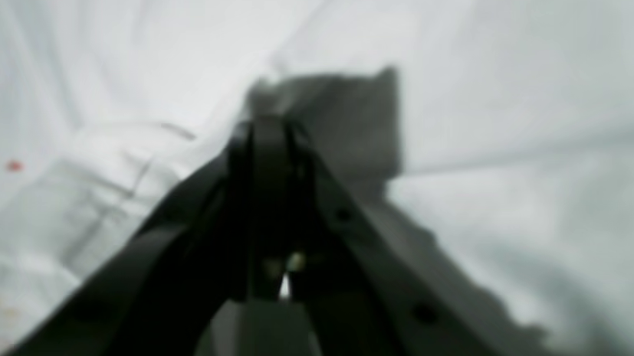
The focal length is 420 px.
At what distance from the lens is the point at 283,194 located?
0.094 metres

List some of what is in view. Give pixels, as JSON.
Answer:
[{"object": "T-shirt", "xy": [497, 17]}]

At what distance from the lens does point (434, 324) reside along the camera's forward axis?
2.48 inches

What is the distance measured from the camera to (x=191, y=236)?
7.7 cm

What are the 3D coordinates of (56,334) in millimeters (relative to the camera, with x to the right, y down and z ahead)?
(-35, 21, 52)

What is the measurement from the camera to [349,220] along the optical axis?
0.276 feet

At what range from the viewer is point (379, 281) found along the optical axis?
6.9cm

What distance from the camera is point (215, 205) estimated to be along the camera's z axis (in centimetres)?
8.7

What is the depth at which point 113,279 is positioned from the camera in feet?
0.206

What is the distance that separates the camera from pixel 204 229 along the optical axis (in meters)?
0.080
